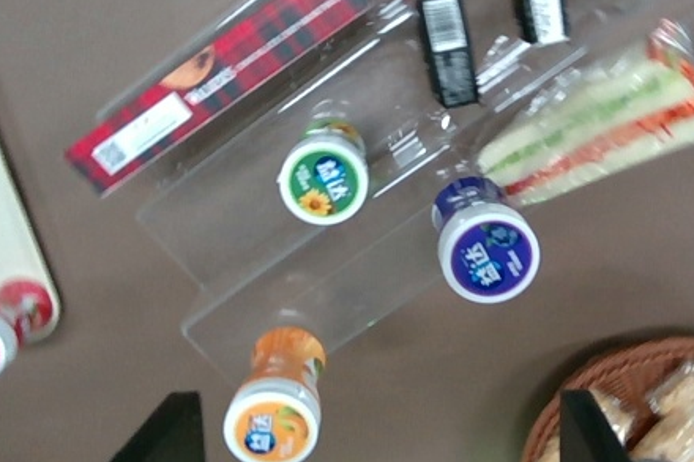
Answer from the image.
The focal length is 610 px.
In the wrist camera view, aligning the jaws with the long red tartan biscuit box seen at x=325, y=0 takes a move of 2 inches to the left and 6 inches up.
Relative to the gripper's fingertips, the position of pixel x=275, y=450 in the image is lower.
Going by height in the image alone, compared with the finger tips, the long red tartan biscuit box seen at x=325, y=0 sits higher.
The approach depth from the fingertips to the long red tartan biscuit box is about 11 inches.
